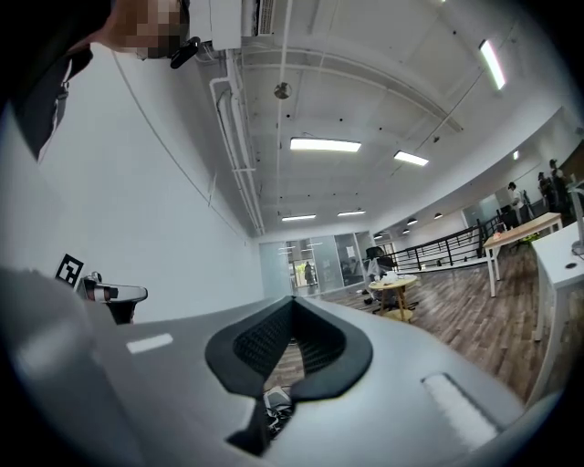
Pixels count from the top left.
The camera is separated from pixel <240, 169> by 2.0m.
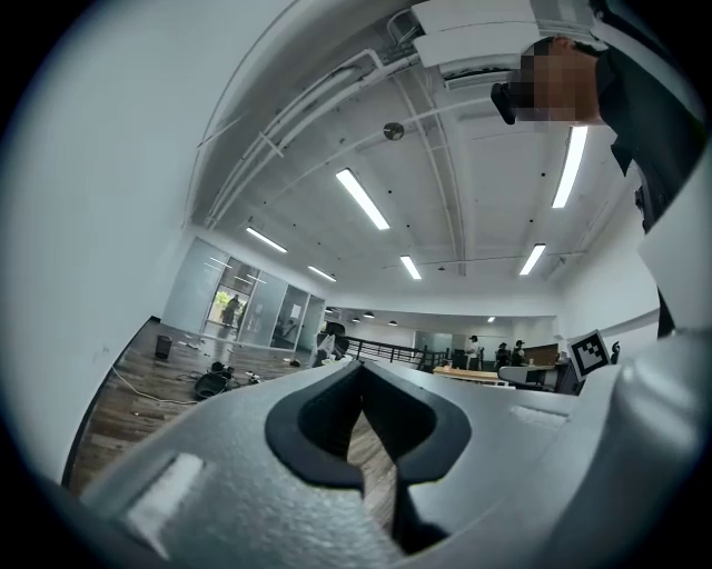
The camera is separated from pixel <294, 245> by 5.6m.
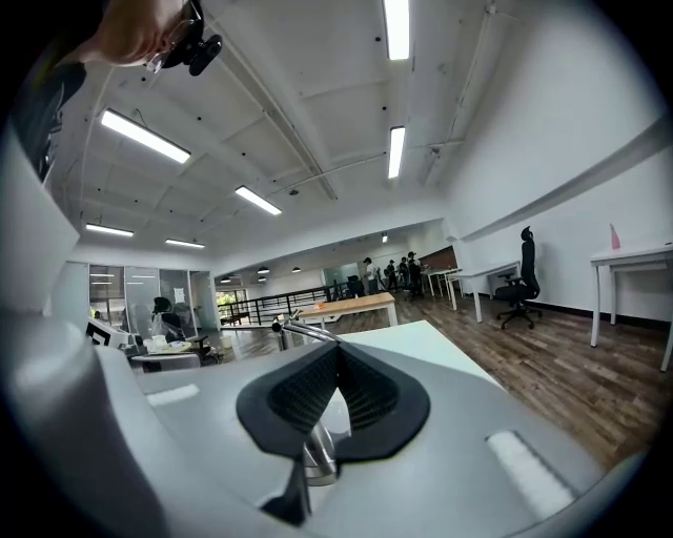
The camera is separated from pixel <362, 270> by 4.8m.
